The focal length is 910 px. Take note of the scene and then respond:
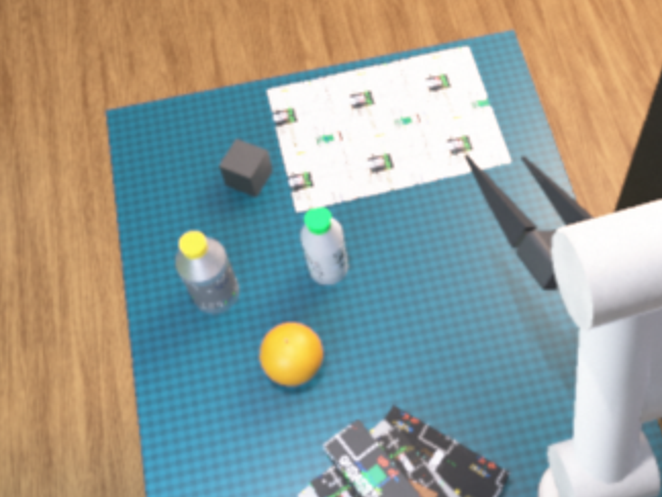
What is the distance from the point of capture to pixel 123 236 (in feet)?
4.057

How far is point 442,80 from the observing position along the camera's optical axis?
131.4 centimetres

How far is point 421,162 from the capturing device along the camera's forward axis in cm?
124.9

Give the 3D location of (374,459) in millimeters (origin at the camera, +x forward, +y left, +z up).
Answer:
(914, -44, -214)

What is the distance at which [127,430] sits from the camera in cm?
195.1

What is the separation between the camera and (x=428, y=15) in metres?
2.442

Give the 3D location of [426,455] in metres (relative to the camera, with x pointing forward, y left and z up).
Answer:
(1.017, -0.107, -0.234)

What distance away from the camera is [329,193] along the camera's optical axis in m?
1.238

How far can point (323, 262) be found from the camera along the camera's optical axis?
3.675 feet

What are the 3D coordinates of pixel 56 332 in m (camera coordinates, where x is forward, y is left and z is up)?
(2.084, 0.612, -0.189)

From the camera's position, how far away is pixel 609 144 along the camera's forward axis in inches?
86.17

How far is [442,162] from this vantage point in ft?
4.086

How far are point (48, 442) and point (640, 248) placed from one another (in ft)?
5.270
